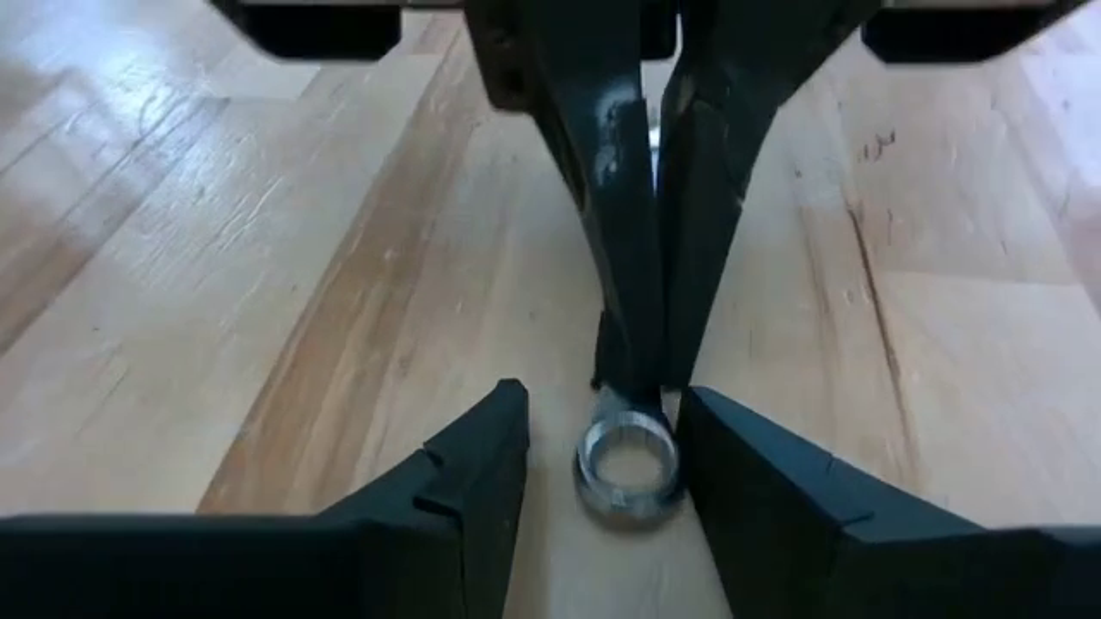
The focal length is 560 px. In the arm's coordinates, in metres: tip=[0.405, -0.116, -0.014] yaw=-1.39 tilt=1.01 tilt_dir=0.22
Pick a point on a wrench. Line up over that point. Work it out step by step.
Wrench: at (627, 471)
Going straight down, the gripper lands at: (607, 412)
Gap right in the image ≈ 0.003 m
Gap up in the image ≈ -0.010 m
Image right, in the arm's axes = (cos(yaw), sin(yaw)) = (cos(-1.39), sin(-1.39)) = (0.180, -0.984)
Image up, in the arm's axes = (-sin(yaw), cos(yaw)) = (0.984, 0.180)
Move = gap right × image right + gap up × image up = 0.003 × (0.180, -0.984) + (-0.010) × (0.984, 0.180) = (-0.009, -0.005) m
New position = tip + move = (0.405, -0.116) + (-0.009, -0.005) = (0.396, -0.121) m
Distance to move = √((-0.009)² + (-0.005)²) = 0.010 m
Lined up before the move (within 0.02 m)? 0.010 < 0.02, so yes
